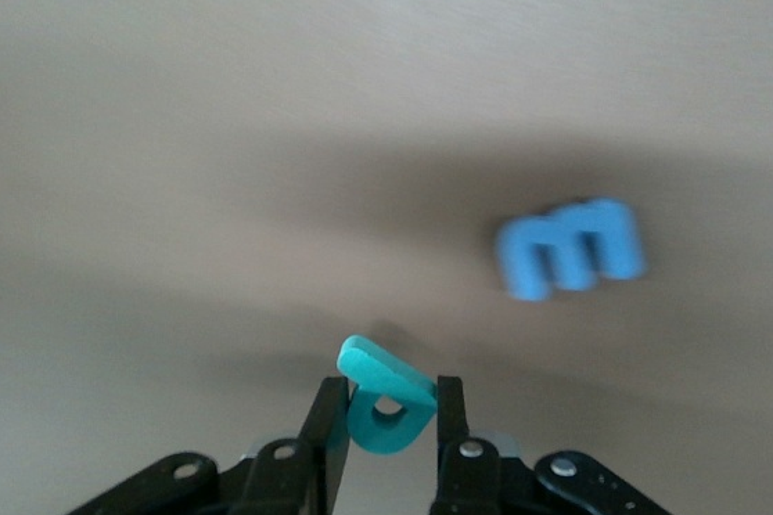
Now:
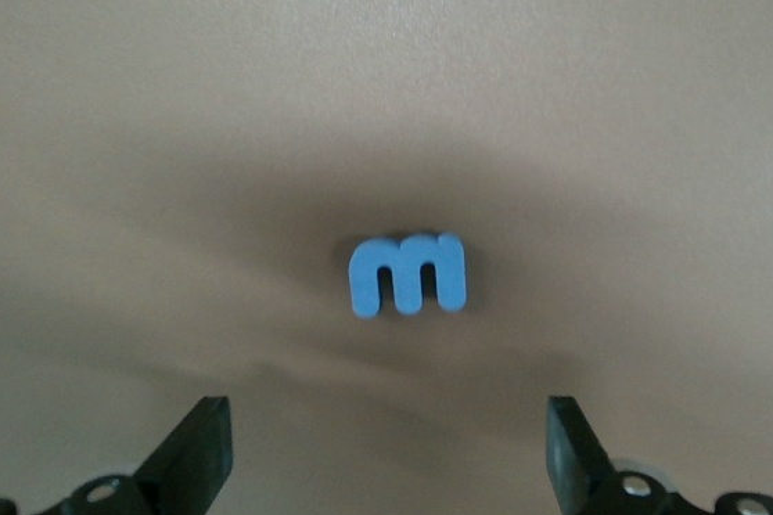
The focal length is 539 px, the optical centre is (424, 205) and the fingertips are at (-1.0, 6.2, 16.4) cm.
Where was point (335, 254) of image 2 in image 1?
[482, 238]
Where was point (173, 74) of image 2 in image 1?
[291, 87]
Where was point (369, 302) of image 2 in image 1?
[526, 281]
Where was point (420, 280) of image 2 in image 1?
[584, 252]
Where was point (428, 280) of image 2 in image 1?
[592, 251]
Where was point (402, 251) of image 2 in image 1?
[558, 225]
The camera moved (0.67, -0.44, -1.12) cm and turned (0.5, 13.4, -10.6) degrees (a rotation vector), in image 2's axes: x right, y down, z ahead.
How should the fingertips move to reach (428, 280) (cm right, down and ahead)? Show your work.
Same point in image 1: (592, 251)
Lens distortion: small
With the camera's turn undone = (592, 251) rotated by (-0.5, -13.4, 10.6) degrees = (451, 271)
Shift in x = 451 - 428 = 23 px
Pixels from centre = 451 - 424 = 27 px
Depth = (focal length · move right - pixels from centre · move ahead) / shift = (539 · 0.67 - 27 · (-1.12)) / 23 = (361.13 - (-30.24)) / 23 = 391.37 / 23 = 17.0 cm
Right of the camera = (x - centre x) · depth / focal length = (428 - 424) · 17.0 / 539 = 0.1 cm
Down from the camera = (y - centre y) · depth / focal length = (280 - 205) · 17.0 / 539 = 2.4 cm
Offset = (right, down, depth) - fingertips = (0.1, 2.4, 17.0) - (-1.0, 6.2, 16.4) = (1.1, -3.8, 0.6) cm
Is that point where the fingertips would close? no
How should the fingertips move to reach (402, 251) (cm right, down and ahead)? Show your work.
Same point in image 1: (558, 225)
Lens distortion: small
With the camera's turn undone = (558, 225) rotated by (-0.5, -13.4, 10.6) degrees = (424, 241)
Shift in x = 424 - 402 = 22 px
Pixels from centre = 424 - 424 = 0 px
Depth = (focal length · move right - pixels from centre · move ahead) / shift = (539 · 0.67 - 0 · (-1.12)) / 22 = (361.13 - 0) / 22 = 361.13 / 22 = 16.4 cm
Right of the camera = (x - centre x) · depth / focal length = (402 - 424) · 16.4 / 539 = -0.7 cm
Down from the camera = (y - centre y) · depth / focal length = (251 - 205) · 16.4 / 539 = 1.4 cm
Offset = (right, down, depth) - fingertips = (-0.7, 1.4, 16.4) - (-1.0, 6.2, 16.4) = (0.3, -4.8, 0.0) cm
Is that point where the fingertips would close? no
